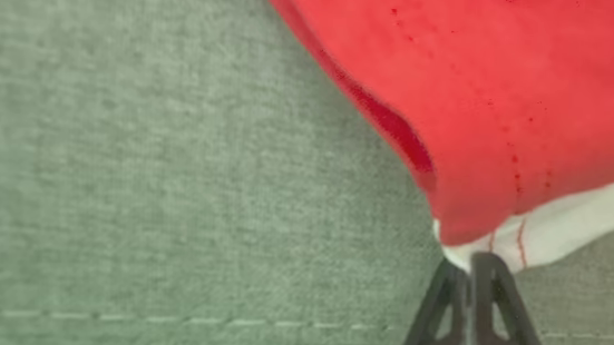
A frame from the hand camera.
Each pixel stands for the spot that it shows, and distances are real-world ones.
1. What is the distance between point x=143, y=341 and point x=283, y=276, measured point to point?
My estimate is 1.0 in.
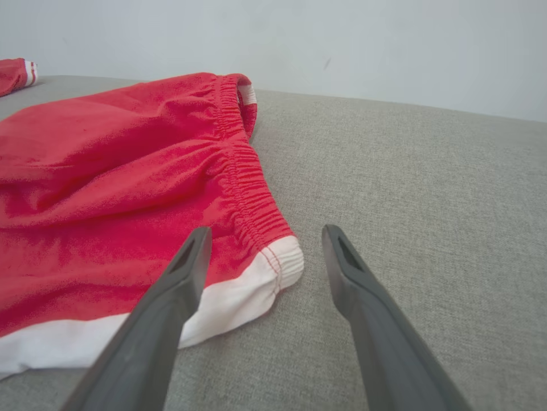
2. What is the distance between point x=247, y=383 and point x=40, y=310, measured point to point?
My estimate is 4.3 in.
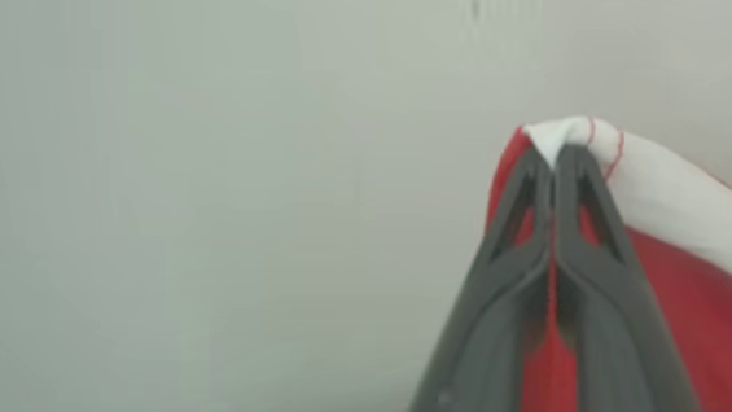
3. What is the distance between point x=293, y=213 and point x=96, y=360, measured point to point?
My estimate is 6.5 in.
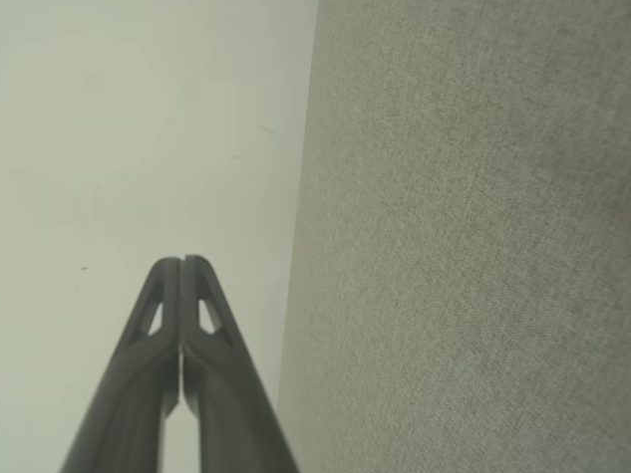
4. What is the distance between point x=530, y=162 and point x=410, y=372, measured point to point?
My estimate is 4.9 in.
